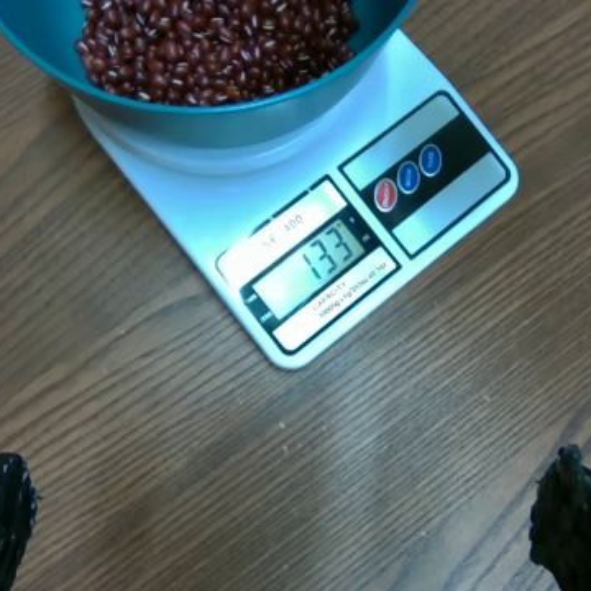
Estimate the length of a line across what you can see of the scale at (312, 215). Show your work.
True span ≈ 15.1 cm
Opposite edges: (179, 244), (420, 51)
Span in the image = √((420 − 179)² + (244 − 51)²) = 309 px
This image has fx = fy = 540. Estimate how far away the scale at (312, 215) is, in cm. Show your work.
Depth = focal length × true span / span in the image = 540 × 15.1 / 309 = 26.4 cm
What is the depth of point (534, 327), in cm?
26.1
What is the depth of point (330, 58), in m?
0.231
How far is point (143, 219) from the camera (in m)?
0.266
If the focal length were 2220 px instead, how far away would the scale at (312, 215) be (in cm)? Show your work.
Depth = focal length × true span / span in the image = 2220 × 15.1 / 309 = 108.5 cm
